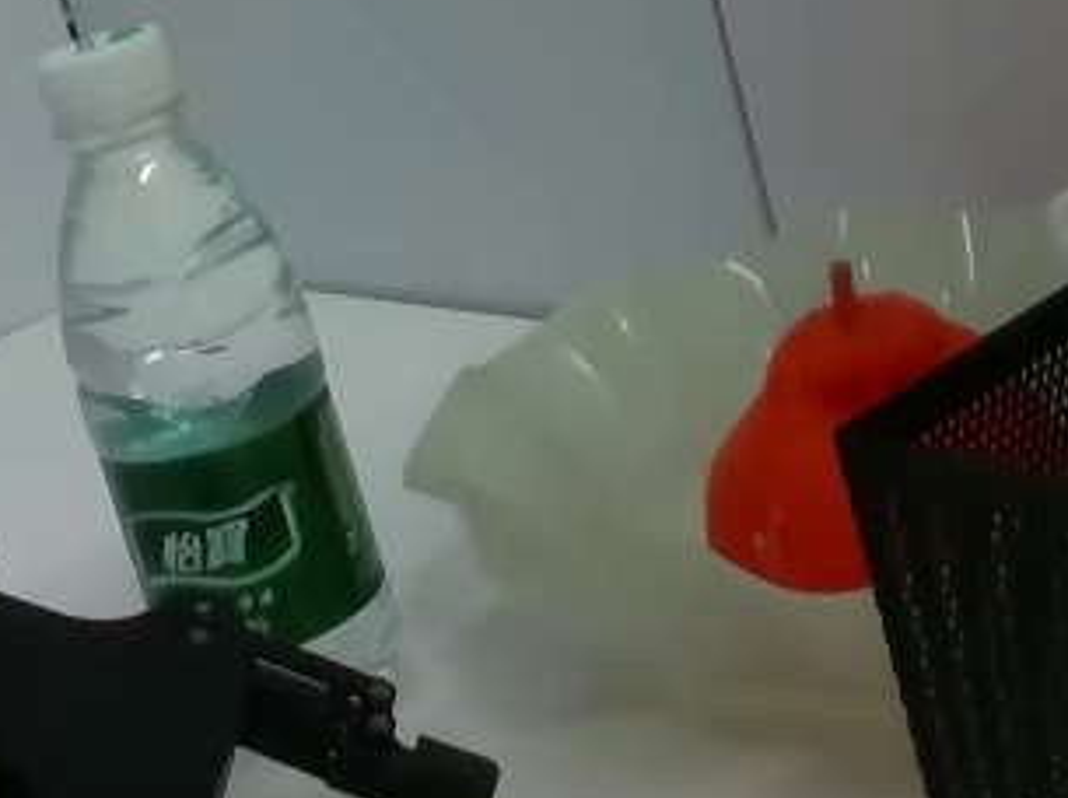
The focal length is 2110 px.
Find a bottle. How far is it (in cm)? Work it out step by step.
Pixel: (194, 348)
Opposite edges: (80, 400), (312, 331)
Size in the image = √((312 − 80)² + (400 − 331)²) = 242 px
Real size ≈ 5.8 cm
Depth = focal length × real size ÷ size in the image = 2110 × 5.8 ÷ 242 = 50.6 cm
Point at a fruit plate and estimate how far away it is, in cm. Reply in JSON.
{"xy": [576, 446], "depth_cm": 57.1}
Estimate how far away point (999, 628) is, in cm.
32.4
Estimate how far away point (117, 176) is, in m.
0.50
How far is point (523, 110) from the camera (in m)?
0.76
